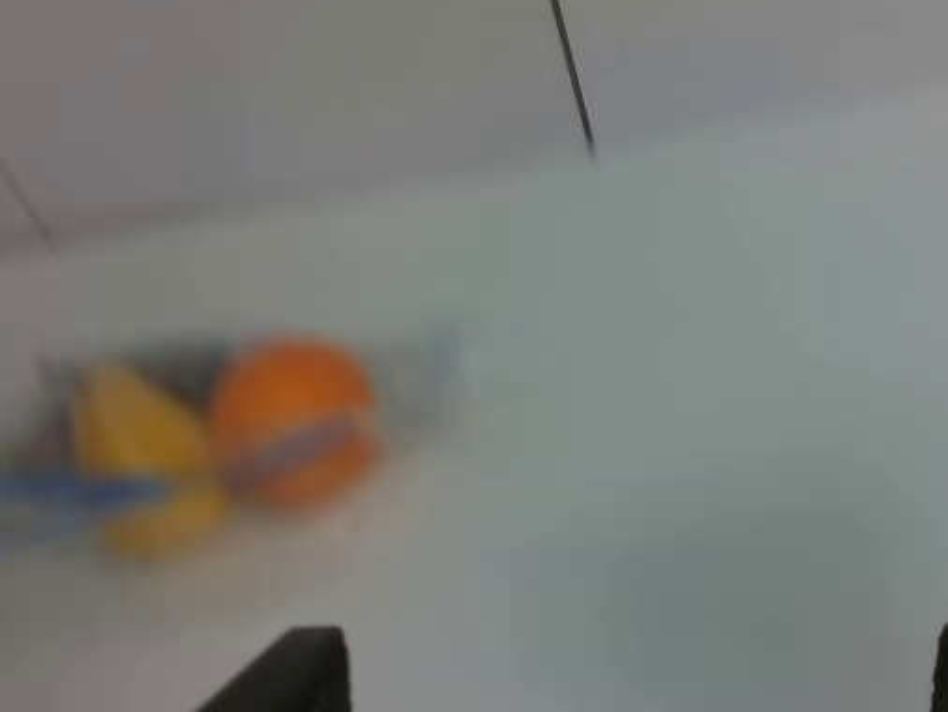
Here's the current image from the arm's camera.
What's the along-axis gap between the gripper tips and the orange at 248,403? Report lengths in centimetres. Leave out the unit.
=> 39.0
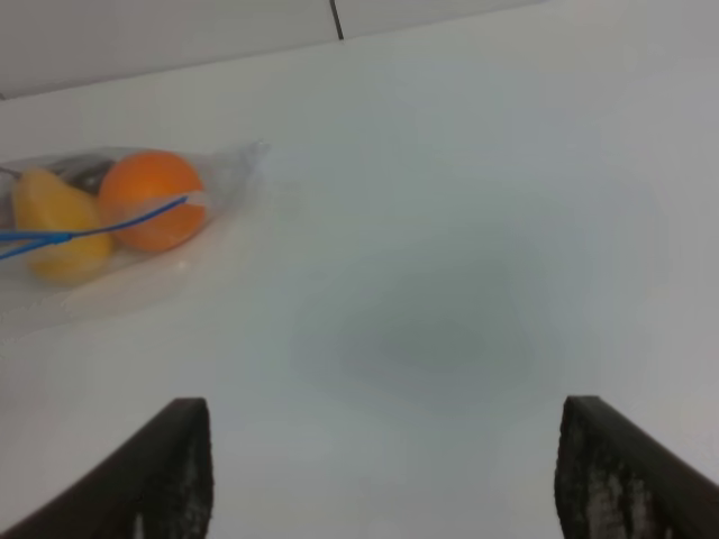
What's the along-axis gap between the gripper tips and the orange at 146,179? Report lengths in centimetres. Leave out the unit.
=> 38.5
